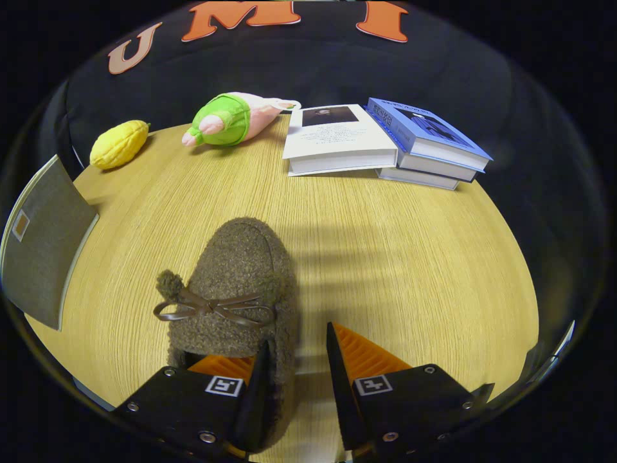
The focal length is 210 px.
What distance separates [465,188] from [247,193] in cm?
40.5

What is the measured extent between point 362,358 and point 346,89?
2.209ft

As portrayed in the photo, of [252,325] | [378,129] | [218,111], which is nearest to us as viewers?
[252,325]

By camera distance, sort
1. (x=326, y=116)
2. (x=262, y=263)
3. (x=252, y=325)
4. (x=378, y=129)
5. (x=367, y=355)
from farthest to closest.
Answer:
(x=326, y=116), (x=378, y=129), (x=262, y=263), (x=252, y=325), (x=367, y=355)

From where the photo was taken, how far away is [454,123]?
0.513 meters

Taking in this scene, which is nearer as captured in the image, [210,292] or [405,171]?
[210,292]

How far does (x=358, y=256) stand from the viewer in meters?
0.223

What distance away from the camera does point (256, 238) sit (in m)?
0.163

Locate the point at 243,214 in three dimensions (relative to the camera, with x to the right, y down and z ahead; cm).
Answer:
(-8.0, -2.5, 25.4)

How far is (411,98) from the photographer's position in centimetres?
47.0

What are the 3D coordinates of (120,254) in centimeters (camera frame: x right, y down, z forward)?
(-25.8, 3.3, 20.2)

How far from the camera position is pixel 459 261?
0.223 meters

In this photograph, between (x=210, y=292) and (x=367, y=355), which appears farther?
(x=210, y=292)

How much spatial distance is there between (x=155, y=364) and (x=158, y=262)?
0.450ft

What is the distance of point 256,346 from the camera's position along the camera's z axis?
4.12 inches

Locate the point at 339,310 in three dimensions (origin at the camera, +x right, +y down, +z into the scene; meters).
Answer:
(0.029, 0.085, 0.184)

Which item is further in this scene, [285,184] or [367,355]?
[285,184]

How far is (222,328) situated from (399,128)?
0.357 m

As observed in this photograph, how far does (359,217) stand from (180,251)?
0.734ft

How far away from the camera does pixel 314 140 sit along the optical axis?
0.306 meters

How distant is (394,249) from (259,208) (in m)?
0.175

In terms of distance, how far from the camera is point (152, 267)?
197mm

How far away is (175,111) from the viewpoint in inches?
19.06
